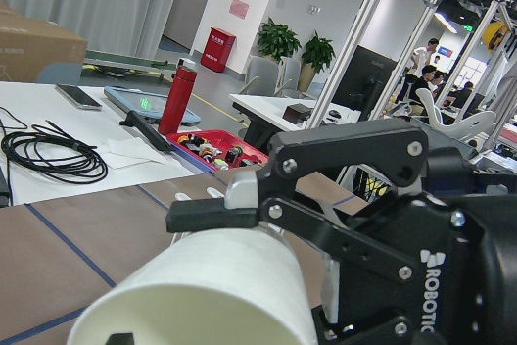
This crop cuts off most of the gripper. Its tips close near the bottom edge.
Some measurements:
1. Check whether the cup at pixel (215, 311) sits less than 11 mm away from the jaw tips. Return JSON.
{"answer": false}
